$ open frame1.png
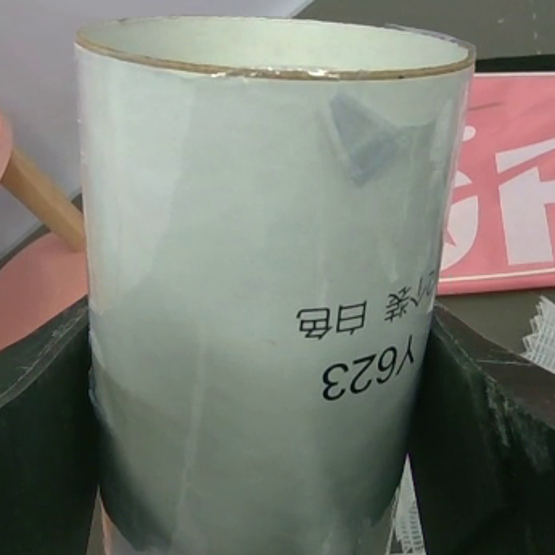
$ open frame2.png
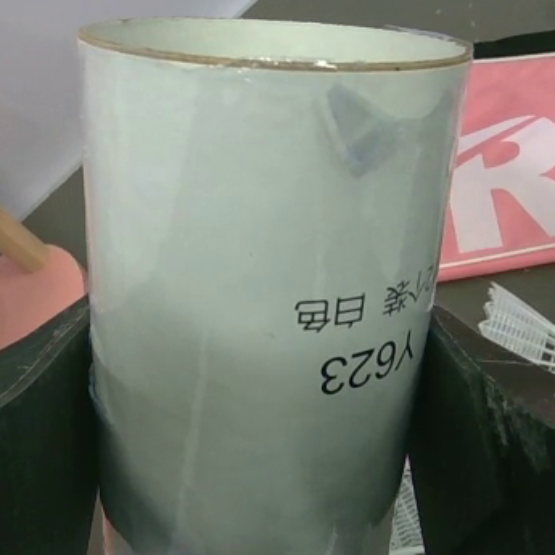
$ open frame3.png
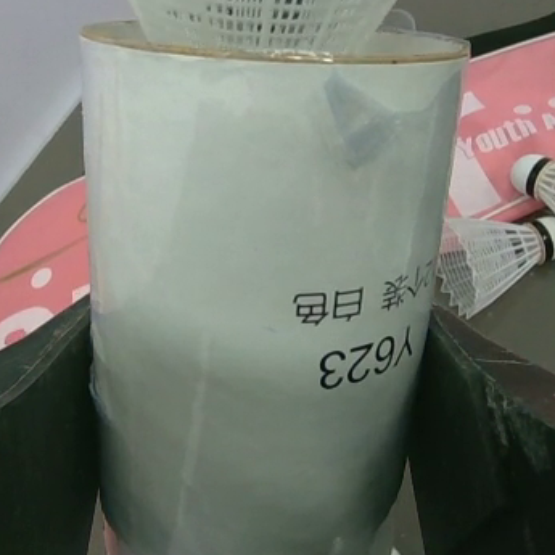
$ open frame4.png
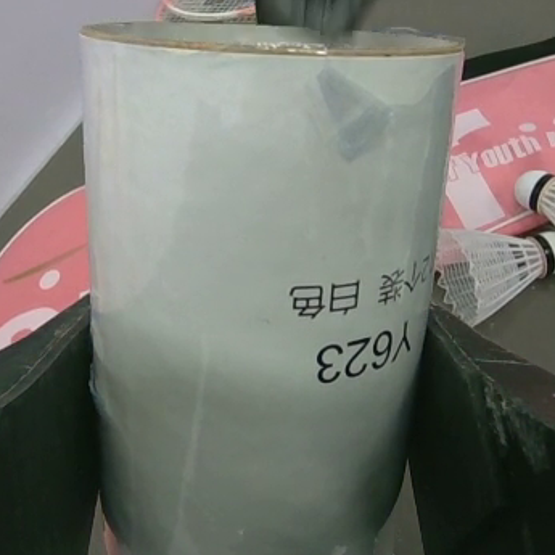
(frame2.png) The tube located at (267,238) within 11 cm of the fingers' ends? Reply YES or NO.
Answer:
YES
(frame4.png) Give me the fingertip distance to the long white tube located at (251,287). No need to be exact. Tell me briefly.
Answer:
7 cm.
